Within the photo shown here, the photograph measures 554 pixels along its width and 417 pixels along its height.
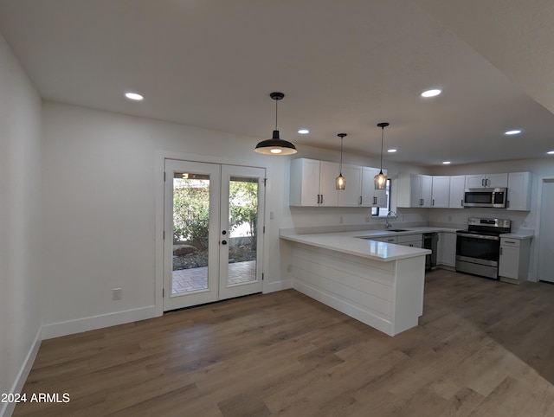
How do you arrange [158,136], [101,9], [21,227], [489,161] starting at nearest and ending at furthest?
[101,9] < [21,227] < [158,136] < [489,161]

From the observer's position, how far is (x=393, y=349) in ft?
9.12

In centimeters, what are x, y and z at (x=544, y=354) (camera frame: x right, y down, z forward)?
(278, 151, 274)

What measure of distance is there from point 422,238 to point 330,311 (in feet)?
10.8

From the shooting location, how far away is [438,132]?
3658 mm

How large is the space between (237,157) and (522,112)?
3.41 m

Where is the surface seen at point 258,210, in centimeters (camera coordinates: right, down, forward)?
(-30, 4, 429)

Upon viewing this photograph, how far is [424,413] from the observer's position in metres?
1.93

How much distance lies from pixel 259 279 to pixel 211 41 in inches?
137

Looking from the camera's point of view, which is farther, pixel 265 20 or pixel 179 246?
pixel 179 246

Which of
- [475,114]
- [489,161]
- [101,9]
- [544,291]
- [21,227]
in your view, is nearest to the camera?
[101,9]

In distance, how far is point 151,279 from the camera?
3.43 m

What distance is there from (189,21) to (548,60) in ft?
5.85

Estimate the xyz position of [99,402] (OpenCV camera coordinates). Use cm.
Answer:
(-134, 147, 200)

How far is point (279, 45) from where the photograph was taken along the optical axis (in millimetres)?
1741

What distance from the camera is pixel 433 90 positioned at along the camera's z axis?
2322 mm

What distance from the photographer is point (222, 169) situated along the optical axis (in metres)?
3.90

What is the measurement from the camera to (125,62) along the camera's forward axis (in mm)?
2014

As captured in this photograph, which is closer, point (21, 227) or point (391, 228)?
point (21, 227)

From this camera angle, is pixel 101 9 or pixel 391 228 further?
pixel 391 228

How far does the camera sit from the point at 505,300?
168 inches

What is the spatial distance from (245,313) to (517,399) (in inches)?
109

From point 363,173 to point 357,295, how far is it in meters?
2.55
